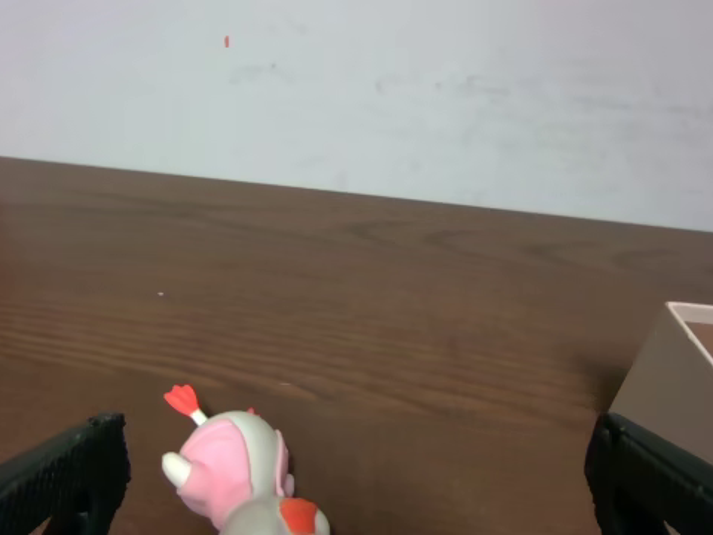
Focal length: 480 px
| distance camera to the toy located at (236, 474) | 21.9 cm |
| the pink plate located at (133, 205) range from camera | can't see any pink plate |
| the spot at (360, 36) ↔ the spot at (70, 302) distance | 38.7 cm |
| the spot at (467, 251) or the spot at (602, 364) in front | the spot at (602, 364) |
